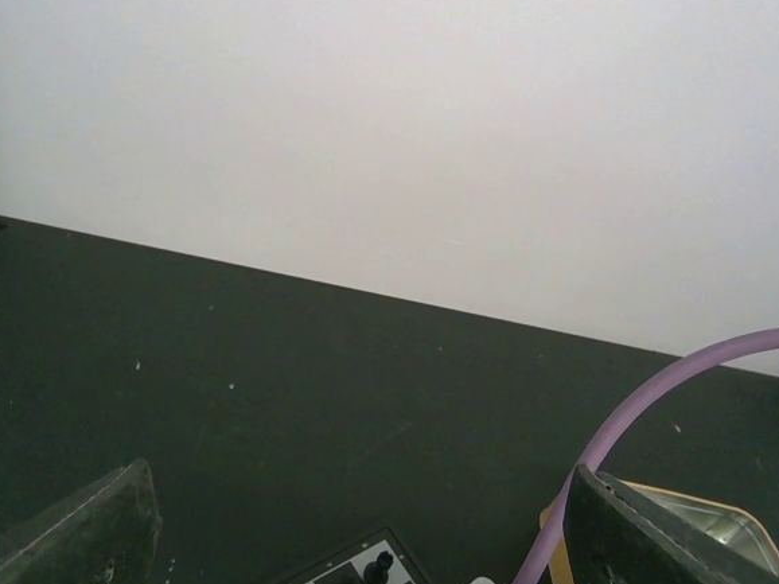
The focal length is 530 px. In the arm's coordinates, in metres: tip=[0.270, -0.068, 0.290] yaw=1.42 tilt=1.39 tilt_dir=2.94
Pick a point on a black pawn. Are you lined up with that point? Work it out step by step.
Black pawn: pixel (377, 569)
Spot straight below the gripper: below the image
Error right in the image ~ 0.086 m
Error up in the image ~ 0.130 m
Image right, in the arm's axes = (cos(yaw), sin(yaw)) = (cos(1.42), sin(1.42)) = (0.150, 0.989)
Image up, in the arm's axes = (-sin(yaw), cos(yaw)) = (-0.989, 0.150)
Move = error right * image right + error up * image up = 0.086 * (0.150, 0.989) + 0.130 * (-0.989, 0.150) = (-0.116, 0.105) m
Target = tip + move = (0.270, -0.068) + (-0.116, 0.105) = (0.154, 0.037) m
Length of the move = sqrt((-0.116)**2 + 0.105**2) = 0.156 m
Lined up (within 0.02 m)? 0.156 >= 0.02, so no
